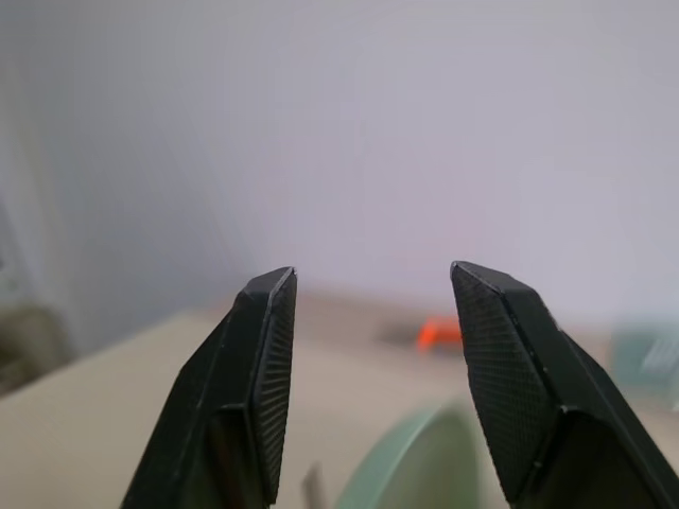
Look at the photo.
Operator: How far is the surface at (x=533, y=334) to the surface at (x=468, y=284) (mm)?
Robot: 25 millimeters.
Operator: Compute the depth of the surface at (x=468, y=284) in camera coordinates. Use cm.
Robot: 9.0 centimeters.
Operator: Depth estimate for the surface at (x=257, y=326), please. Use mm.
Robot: 69 millimeters.
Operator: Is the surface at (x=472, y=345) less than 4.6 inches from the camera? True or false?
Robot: True.
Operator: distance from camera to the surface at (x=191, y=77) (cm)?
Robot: 84.9 centimeters.
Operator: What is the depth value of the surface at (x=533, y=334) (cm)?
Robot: 6.5 centimeters.
